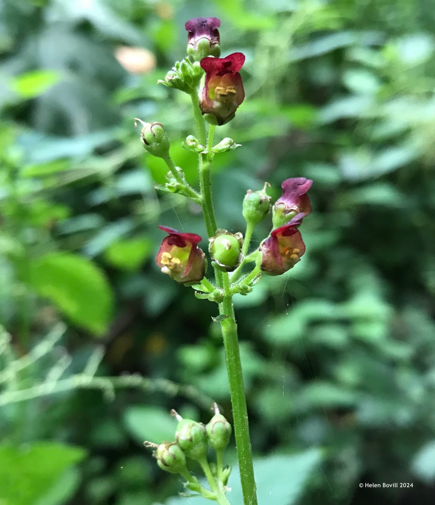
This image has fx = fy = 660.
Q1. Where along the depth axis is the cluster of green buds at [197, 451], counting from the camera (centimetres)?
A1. 10.3

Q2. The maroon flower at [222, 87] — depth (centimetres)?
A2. 9.5

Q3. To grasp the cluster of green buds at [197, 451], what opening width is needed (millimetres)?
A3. 12

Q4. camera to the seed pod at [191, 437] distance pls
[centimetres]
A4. 10.3

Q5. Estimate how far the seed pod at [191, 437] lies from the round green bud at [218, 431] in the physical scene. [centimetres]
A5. 0.4

